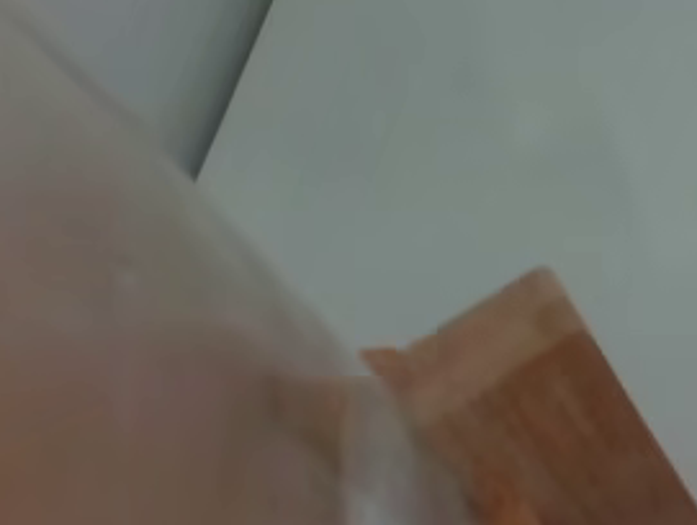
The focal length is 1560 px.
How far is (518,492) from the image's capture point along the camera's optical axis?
0.866ft

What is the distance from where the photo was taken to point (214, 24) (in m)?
0.461

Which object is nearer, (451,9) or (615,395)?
(615,395)

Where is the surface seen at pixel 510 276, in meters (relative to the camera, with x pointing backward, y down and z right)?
(-0.396, 0.004, 0.041)

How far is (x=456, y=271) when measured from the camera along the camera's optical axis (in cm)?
40.3

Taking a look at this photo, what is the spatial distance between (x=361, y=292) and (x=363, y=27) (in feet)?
0.279

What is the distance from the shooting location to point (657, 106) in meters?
0.399

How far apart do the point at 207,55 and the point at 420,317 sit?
0.373 ft

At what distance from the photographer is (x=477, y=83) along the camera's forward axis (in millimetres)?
426

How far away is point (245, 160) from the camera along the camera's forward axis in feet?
1.462

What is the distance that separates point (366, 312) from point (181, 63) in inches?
3.88

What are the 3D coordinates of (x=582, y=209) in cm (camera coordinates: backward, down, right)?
(-39.5, -1.3, 5.9)

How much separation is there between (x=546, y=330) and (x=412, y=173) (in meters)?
0.189

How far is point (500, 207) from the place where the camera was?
1.331 ft

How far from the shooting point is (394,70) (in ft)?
1.441

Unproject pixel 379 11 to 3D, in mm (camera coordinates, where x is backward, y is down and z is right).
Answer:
(-451, -73, 9)

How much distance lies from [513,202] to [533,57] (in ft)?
0.145

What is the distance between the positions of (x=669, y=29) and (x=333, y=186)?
10.0cm

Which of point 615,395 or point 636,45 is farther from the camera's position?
point 636,45

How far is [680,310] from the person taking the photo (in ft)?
1.223
